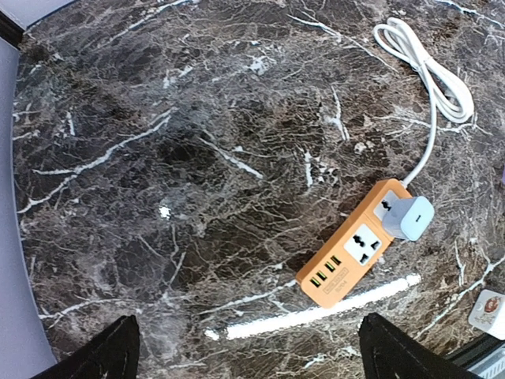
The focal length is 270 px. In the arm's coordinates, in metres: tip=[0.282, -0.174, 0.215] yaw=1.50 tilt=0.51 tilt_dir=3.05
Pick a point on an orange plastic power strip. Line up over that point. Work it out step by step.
Orange plastic power strip: pixel (360, 241)
Going straight down, the gripper lands at: (248, 256)
Error right in the picture ≈ 0.117 m
Error up in the picture ≈ 0.014 m
Picture right, in the arm's axes = (cos(yaw), sin(yaw)) = (cos(1.50), sin(1.50)) = (0.071, 0.997)
Picture up, in the arm's axes = (-sin(yaw), cos(yaw)) = (-0.997, 0.071)
Move = error right · picture right + error up · picture up = 0.117 · (0.071, 0.997) + 0.014 · (-0.997, 0.071) = (-0.006, 0.118) m
Target = tip + move = (0.282, -0.174) + (-0.006, 0.118) = (0.276, -0.056) m
Distance to move = √((-0.006)² + 0.118²) = 0.118 m
Lined up before moving (within 0.02 m)? 0.118 ≥ 0.02, so no
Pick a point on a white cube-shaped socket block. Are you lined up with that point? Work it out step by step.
White cube-shaped socket block: pixel (409, 216)
Going straight down, the gripper lands at: (248, 256)
Error right in the picture ≈ 0.152 m
Error up in the picture ≈ 0.039 m
Picture right, in the arm's axes = (cos(yaw), sin(yaw)) = (cos(1.50), sin(1.50)) = (0.071, 0.997)
Picture up, in the arm's axes = (-sin(yaw), cos(yaw)) = (-0.997, 0.071)
Move = error right · picture right + error up · picture up = 0.152 · (0.071, 0.997) + 0.039 · (-0.997, 0.071) = (-0.028, 0.154) m
Target = tip + move = (0.282, -0.174) + (-0.028, 0.154) = (0.254, -0.020) m
Distance to move = √((-0.028)² + 0.154²) = 0.157 m
Lined up (within 0.02 m)? 0.157 ≥ 0.02, so no
